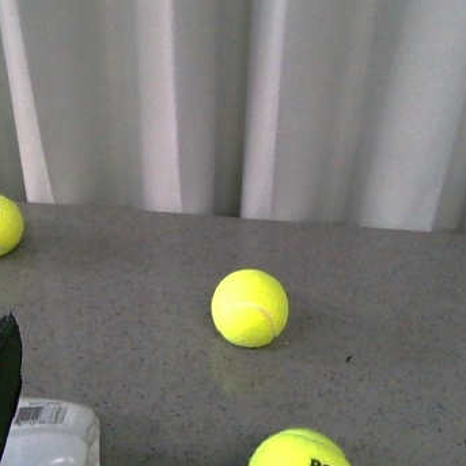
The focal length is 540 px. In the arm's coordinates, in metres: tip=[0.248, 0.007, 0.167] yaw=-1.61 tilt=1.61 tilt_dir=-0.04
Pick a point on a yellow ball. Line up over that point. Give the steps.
Yellow ball: pixel (249, 302)
Spot straight below the gripper: below the picture
Offset right in the picture ≈ 0.032 m
Offset up in the picture ≈ 0.284 m
Picture right, in the arm's axes = (cos(yaw), sin(yaw)) = (cos(-1.61), sin(-1.61)) = (-0.039, -0.999)
Picture up, in the arm's axes = (-sin(yaw), cos(yaw)) = (0.999, -0.039)
Move = offset right × picture right + offset up × picture up = 0.032 × (-0.039, -0.999) + 0.284 × (0.999, -0.039) = (0.282, -0.043) m
New position = tip + move = (0.248, 0.007) + (0.282, -0.043) = (0.530, -0.036) m
Length of the move = √(0.282² + (-0.043)²) = 0.285 m
Lined up to begin with (within 0.02 m)? 0.285 ≥ 0.02, so no
